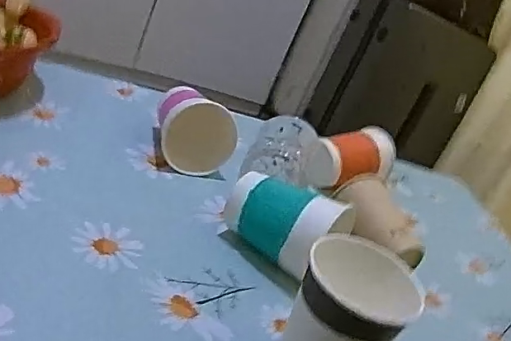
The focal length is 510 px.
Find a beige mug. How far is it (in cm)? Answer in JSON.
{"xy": [380, 220], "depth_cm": 46.0}
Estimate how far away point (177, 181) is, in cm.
46.3
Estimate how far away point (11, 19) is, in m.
0.44
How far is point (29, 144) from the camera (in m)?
0.40
